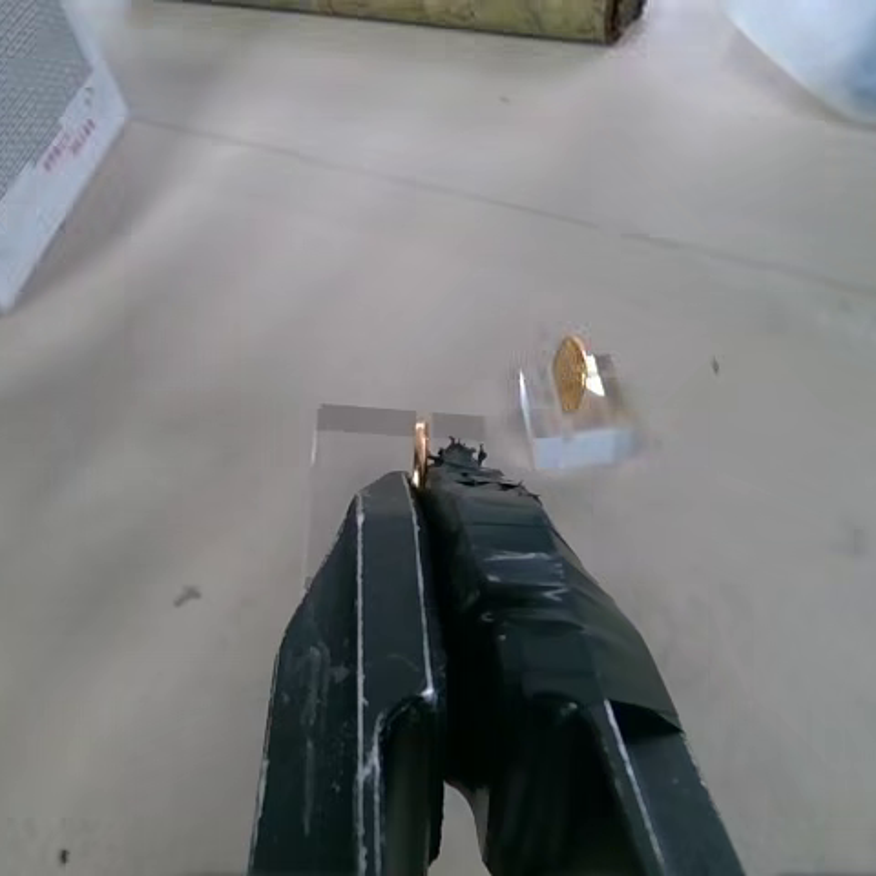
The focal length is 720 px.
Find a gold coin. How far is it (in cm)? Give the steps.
Location: (573, 375)
Opposite edges: (569, 336), (569, 413)
Span in pixels = 413 - 336 = 77 px
Actual span ≈ 2.3 cm
Distance from the camera = focal length × actual span / span in pixels = 720 × 2.3 / 77 = 21.5 cm
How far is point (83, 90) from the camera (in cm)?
36.6
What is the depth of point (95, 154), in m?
0.38
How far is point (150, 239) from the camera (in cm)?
33.0
